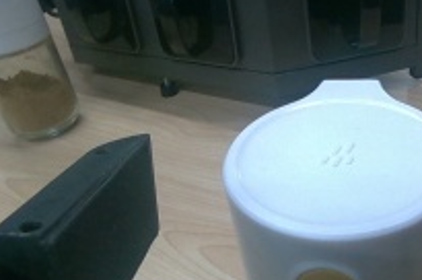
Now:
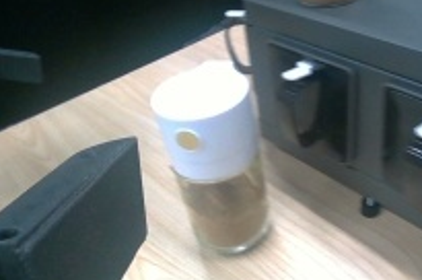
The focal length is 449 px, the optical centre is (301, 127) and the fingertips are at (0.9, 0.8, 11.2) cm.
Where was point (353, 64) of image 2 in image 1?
out of view
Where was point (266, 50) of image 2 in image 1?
out of view
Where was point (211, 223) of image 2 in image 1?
[15, 104]
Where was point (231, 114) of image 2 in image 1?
out of view
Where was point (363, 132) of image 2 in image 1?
[140, 16]
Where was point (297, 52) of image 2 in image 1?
out of view
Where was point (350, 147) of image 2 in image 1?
[136, 34]
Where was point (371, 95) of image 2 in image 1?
out of view
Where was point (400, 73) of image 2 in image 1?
out of view
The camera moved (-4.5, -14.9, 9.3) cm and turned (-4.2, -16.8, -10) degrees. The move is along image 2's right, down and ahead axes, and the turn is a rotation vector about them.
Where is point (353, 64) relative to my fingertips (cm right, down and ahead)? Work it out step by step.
Match in image 1: out of view, so can't triangulate
Depth ~ 30.3 cm
Right of the camera = (x - centre x) * depth / focal length = (353 - 301) * 30.3 / 449 = 3.5 cm
Down from the camera = (y - centre y) * depth / focal length = (64 - 127) * 30.3 / 449 = -4.3 cm
From the fingertips = (right, down, depth) - fingertips = (3.5, -4.3, 30.3) - (0.9, 0.8, 11.2) = (2.6, -5.1, 19.1) cm
Is that point where the fingertips would close? no
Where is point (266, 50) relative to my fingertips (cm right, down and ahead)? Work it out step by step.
Match in image 1: out of view, so can't triangulate
Depth ~ 36.7 cm
Right of the camera = (x - centre x) * depth / focal length = (266 - 301) * 36.7 / 449 = -2.9 cm
Down from the camera = (y - centre y) * depth / focal length = (50 - 127) * 36.7 / 449 = -6.3 cm
From the fingertips = (right, down, depth) - fingertips = (-2.9, -6.3, 36.7) - (0.9, 0.8, 11.2) = (-3.8, -7.1, 25.5) cm
Is that point where the fingertips would close? no
